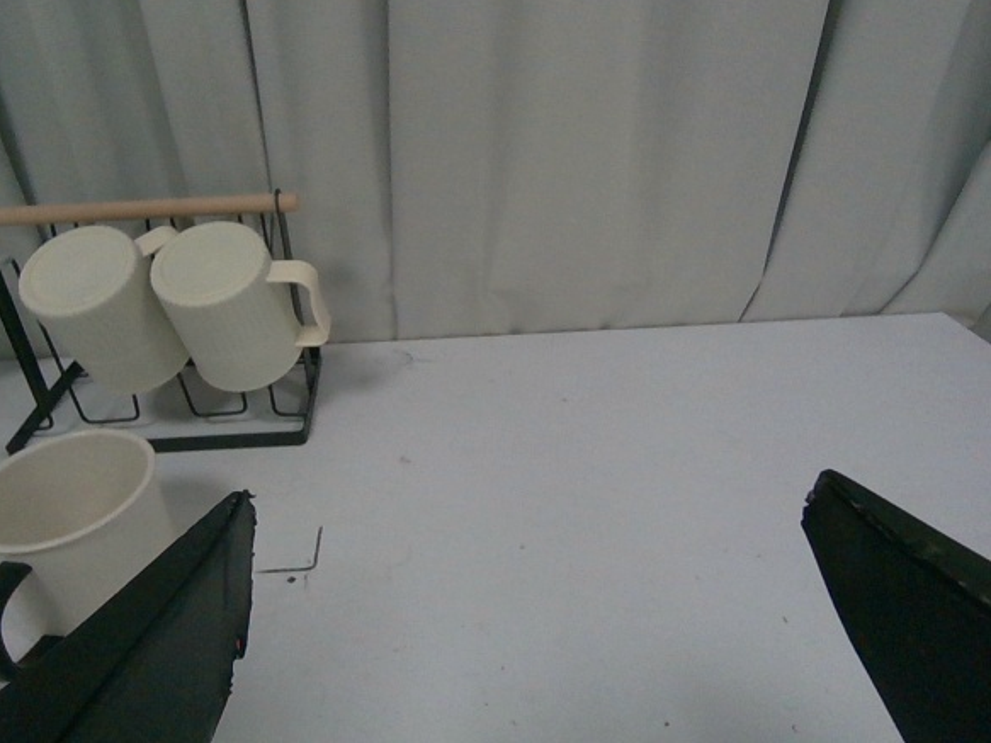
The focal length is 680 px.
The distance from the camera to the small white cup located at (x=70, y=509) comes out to 397 millimetres.
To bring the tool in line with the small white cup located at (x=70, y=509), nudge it left.
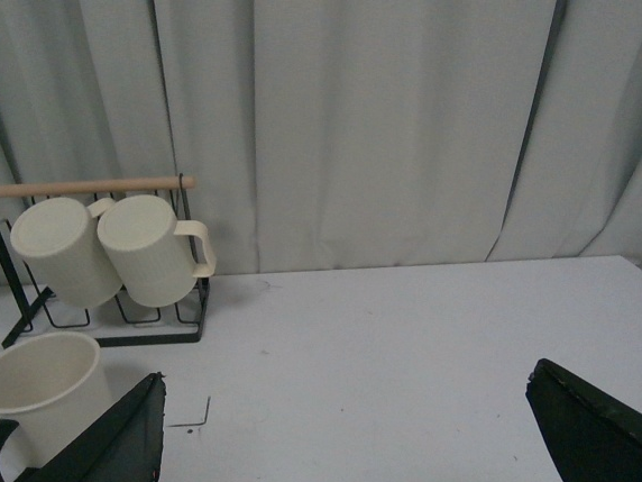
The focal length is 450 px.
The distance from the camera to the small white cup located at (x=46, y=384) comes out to 397 millimetres.
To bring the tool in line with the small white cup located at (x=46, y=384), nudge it left.
